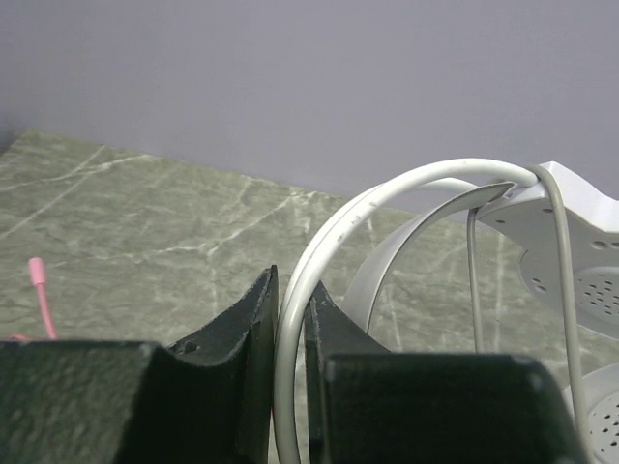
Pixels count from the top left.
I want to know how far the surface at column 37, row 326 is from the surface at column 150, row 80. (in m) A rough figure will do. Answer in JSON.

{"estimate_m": 0.33}

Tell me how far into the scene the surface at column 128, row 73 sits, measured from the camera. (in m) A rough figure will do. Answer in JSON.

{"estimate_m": 0.49}

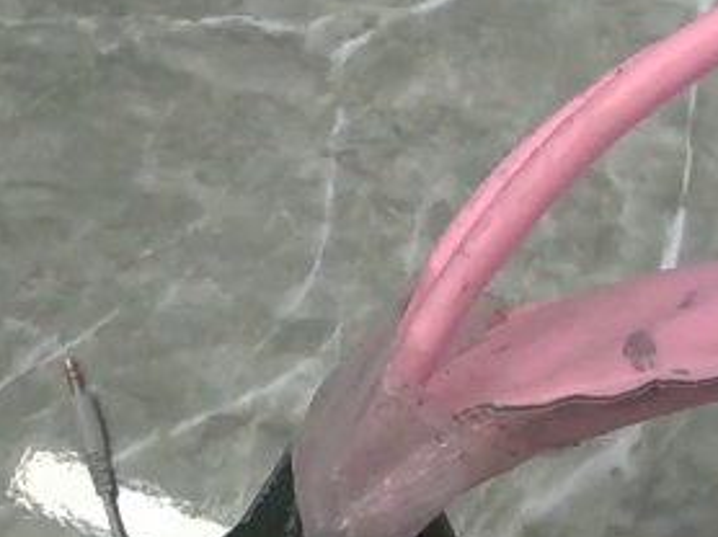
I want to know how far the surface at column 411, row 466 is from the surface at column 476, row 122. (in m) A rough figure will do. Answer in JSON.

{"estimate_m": 0.30}

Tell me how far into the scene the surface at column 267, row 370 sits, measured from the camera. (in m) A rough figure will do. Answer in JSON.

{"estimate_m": 0.35}

